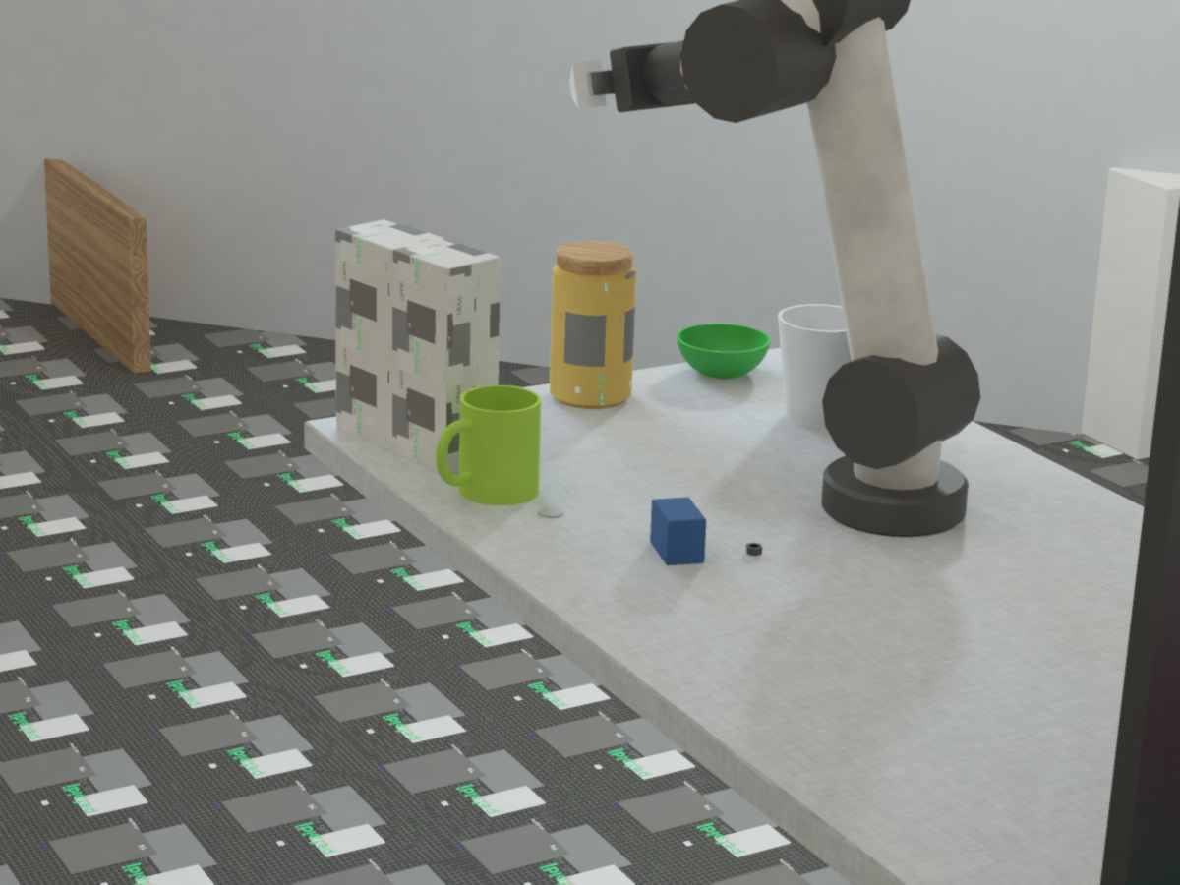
The depth of the coin at (551, 512) is 7.1 ft.
The z-distance from the camera to the mug at (495, 445) is 7.1 ft.
Comparing how far the block at (678, 531) and the bowl at (723, 348) are from the camera, the farther is the bowl.
